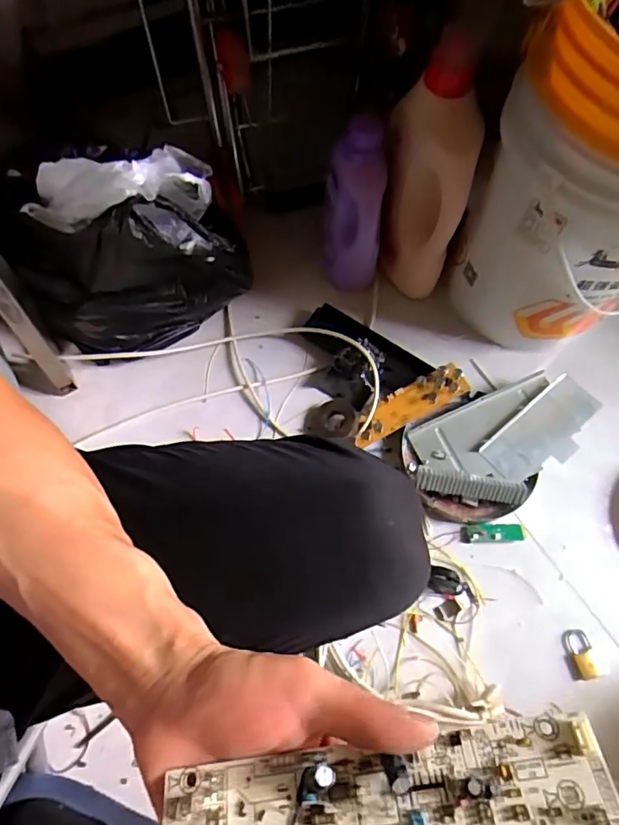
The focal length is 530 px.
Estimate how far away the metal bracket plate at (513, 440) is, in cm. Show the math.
Opposite edges: (415, 486), (601, 403)
True span: about 30.6 cm
Span in pixels = sqrt((601 - 415)^2 + (486 - 403)^2) = 204 px
Depth = focal length * true span / span in pixels = 530 * 30.6 / 204 = 79.5 cm
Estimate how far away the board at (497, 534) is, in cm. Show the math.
Opposite edges: (460, 533), (524, 532)
True span: about 9.3 cm
Span in pixels = sqrt((524 - 460)^2 + (533 - 532)^2) = 64 px
Depth = focal length * true span / span in pixels = 530 * 9.3 / 64 = 77.0 cm
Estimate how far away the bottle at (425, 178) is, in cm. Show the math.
Opposite edges: (447, 26), (429, 295)
True span: about 40.9 cm
Span in pixels = sqrt((447 - 429)^2 + (295 - 26)^2) = 270 px
Depth = focal length * true span / span in pixels = 530 * 40.9 / 270 = 80.3 cm
